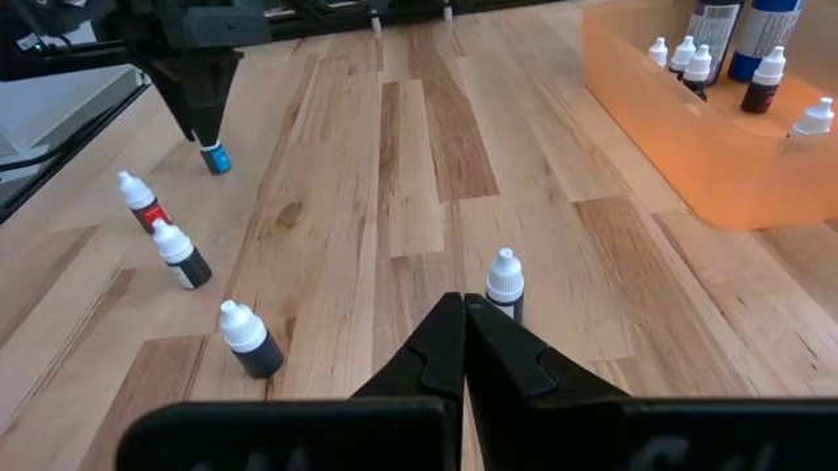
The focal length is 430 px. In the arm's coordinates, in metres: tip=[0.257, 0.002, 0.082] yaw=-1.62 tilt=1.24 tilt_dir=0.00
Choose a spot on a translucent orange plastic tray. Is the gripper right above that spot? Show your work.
Translucent orange plastic tray: at (752, 177)
Where the gripper would land: (481, 468)
Offset right in the picture ≈ 0.160 m
Offset up in the picture ≈ 0.123 m
Picture right, in the arm's axes = (cos(yaw), sin(yaw)) = (cos(-1.62), sin(-1.62)) = (-0.049, -0.999)
Picture up, in the arm's axes = (-sin(yaw), cos(yaw)) = (0.999, -0.049)
Move = offset right × picture right + offset up × picture up = 0.160 × (-0.049, -0.999) + 0.123 × (0.999, -0.049) = (0.115, -0.166) m
Goal = tip + move = (0.257, 0.002) + (0.115, -0.166) = (0.372, -0.164) m
Length of the move = √(0.115² + (-0.166)²) = 0.202 m
Lined up (within 0.02 m)? 0.202 ≥ 0.02, so no
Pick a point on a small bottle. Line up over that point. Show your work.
Small bottle: at (252, 342)
Where the gripper would land: (481, 468)
Offset right in the picture ≈ -0.098 m
Offset up in the picture ≈ 0.047 m
Picture right, in the arm's axes = (cos(yaw), sin(yaw)) = (cos(-1.62), sin(-1.62)) = (-0.049, -0.999)
Picture up, in the arm's axes = (-sin(yaw), cos(yaw)) = (0.999, -0.049)
Move = offset right × picture right + offset up × picture up = -0.098 × (-0.049, -0.999) + 0.047 × (0.999, -0.049) = (0.052, 0.096) m
Goal = tip + move = (0.257, 0.002) + (0.052, 0.096) = (0.309, 0.098) m
Length of the move = √(0.052² + 0.096²) = 0.109 m
Already lined up (within 0.02 m)? 0.109 ≥ 0.02, so no
